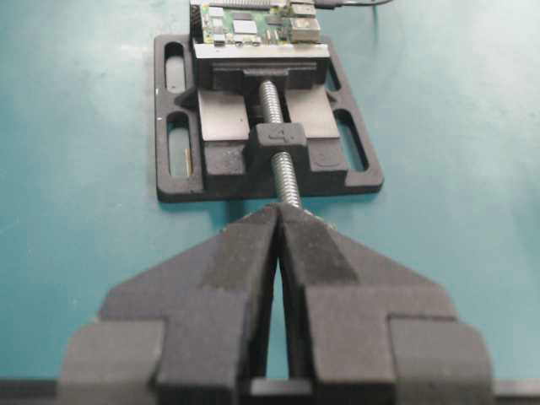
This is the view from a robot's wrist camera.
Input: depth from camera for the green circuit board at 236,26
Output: 16.8 inches
